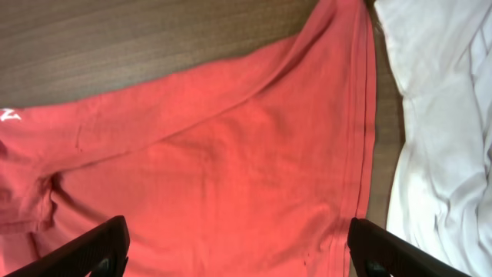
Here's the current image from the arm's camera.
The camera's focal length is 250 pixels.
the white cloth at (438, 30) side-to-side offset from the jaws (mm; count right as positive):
+158
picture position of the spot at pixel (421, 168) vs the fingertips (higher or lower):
higher
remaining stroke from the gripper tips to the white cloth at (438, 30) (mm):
149
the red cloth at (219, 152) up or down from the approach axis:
down
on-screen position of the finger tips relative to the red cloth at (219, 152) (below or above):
below
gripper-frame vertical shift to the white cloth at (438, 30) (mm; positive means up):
+67
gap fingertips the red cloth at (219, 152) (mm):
188
